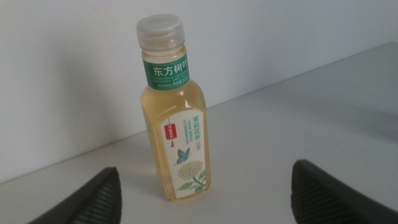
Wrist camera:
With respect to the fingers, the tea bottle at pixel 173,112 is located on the left.
